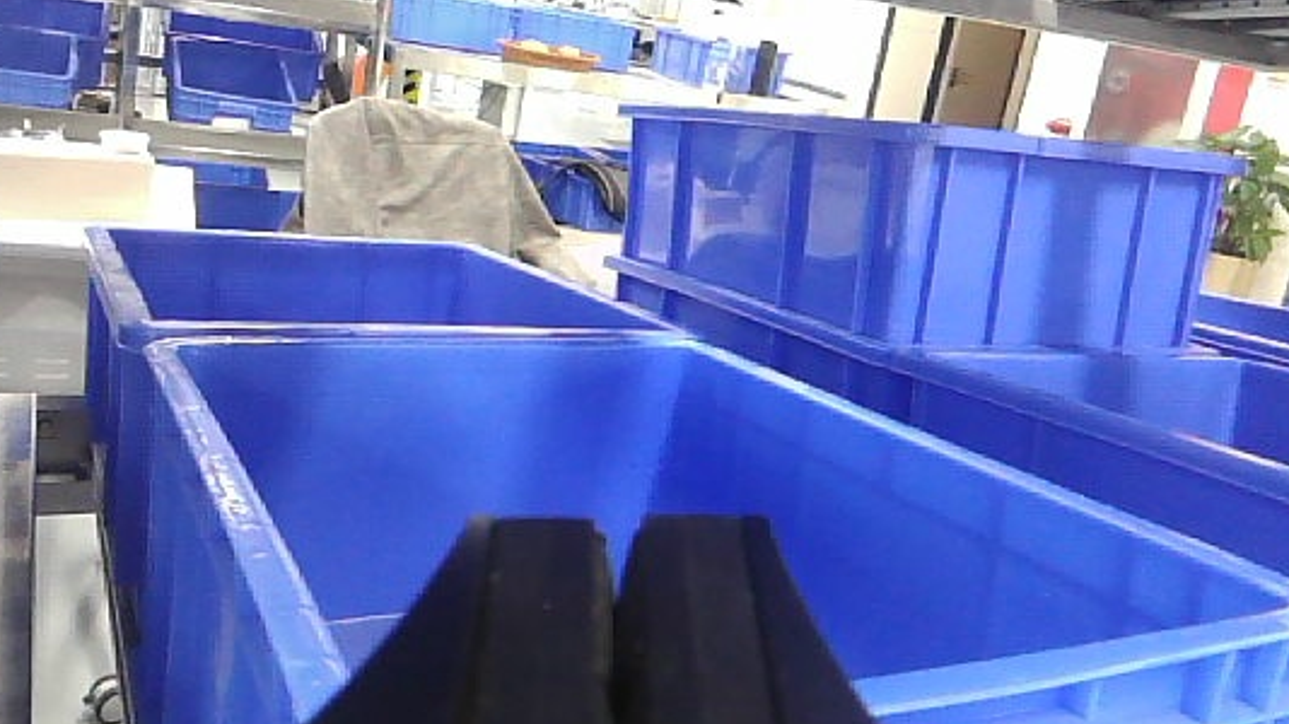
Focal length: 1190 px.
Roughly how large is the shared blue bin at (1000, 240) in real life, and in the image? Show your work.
Real span ≈ 48.1 cm
Opposite edges: (630, 212), (1205, 257)
Apparent span = √((1205 − 630)² + (257 − 212)²) = 577 px
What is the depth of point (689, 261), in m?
1.081
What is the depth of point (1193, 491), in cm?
62.4
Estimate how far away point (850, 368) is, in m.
0.865
